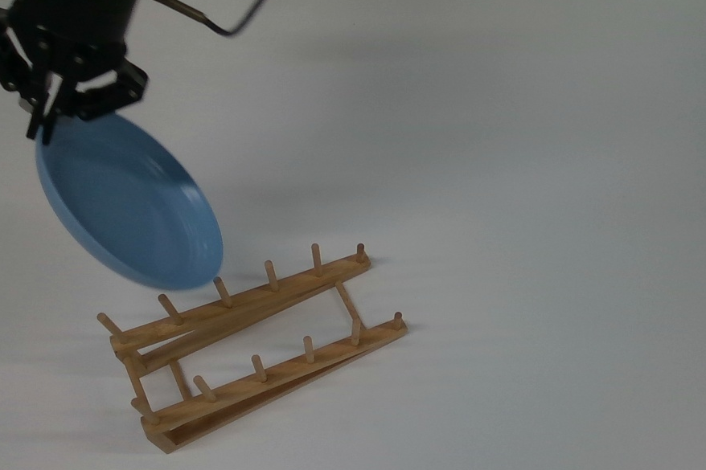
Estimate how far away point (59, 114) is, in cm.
57.1
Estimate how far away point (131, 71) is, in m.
0.56
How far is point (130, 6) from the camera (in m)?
0.50
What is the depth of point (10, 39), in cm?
54.4
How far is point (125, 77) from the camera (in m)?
0.56
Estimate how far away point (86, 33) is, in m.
0.49
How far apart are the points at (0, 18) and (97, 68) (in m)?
0.07
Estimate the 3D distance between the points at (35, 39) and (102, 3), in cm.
7.3
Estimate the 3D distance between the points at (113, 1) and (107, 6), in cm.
0.6
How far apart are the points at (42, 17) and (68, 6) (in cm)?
2.3
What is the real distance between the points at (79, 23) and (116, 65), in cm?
5.6
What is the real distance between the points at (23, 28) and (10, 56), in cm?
4.9
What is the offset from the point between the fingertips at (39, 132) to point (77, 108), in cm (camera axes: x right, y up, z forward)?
4.3, 1.5, -2.7
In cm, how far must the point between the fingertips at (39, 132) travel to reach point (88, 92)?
6.0
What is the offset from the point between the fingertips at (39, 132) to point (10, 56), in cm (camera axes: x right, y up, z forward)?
0.0, 5.1, -4.7
